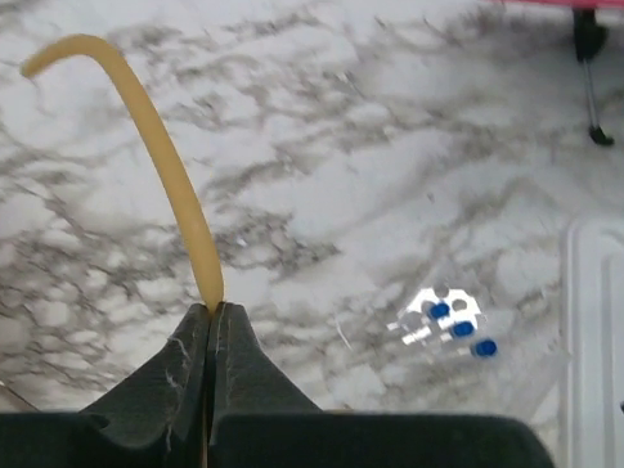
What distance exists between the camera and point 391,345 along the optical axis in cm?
49.2

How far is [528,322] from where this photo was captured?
52.0 cm

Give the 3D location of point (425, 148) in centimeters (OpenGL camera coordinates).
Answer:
(10.8, 8.3, -56.1)

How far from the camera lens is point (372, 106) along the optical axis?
0.568 m

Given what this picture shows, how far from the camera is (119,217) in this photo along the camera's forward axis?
1.593 feet

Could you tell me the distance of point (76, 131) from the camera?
506 mm

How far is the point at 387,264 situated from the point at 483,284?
8.9 centimetres

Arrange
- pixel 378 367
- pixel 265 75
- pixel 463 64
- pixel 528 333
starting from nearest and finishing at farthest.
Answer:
pixel 378 367 < pixel 528 333 < pixel 265 75 < pixel 463 64

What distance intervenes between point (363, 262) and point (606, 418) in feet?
0.796

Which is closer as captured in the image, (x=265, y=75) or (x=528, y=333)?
(x=528, y=333)

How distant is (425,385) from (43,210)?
368 mm

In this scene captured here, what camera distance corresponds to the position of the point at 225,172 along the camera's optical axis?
0.518 meters

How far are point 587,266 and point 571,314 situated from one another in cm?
4.8

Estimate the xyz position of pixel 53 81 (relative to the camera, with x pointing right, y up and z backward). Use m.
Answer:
(-0.252, 0.149, -0.518)

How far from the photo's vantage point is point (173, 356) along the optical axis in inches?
3.95

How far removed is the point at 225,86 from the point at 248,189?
0.112 m

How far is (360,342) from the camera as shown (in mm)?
487

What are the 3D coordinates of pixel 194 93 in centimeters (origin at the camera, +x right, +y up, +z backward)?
(-11.6, 13.8, -54.0)

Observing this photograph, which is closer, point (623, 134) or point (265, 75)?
point (265, 75)

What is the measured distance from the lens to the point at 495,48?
2.021 ft

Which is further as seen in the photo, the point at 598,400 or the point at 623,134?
the point at 623,134

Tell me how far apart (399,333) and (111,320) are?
0.249m

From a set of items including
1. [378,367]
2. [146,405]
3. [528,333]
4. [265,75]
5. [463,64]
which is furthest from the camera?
[463,64]
